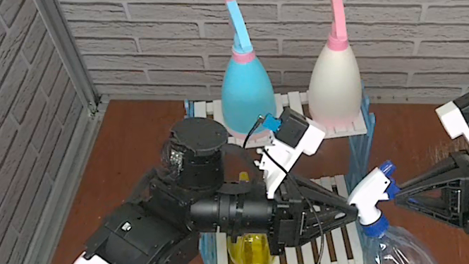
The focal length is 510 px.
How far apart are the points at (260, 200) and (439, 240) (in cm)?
56.3
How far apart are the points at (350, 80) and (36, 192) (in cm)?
70.3
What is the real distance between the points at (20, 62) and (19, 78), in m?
0.031
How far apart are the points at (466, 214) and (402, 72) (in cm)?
69.5
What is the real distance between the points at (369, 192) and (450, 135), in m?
0.109
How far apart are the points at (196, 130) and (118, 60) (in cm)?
78.3
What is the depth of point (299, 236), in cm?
55.5
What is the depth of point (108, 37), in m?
1.131
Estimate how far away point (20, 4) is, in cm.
98.2
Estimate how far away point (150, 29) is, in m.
1.118
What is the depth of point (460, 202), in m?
0.563
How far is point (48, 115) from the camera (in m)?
1.080
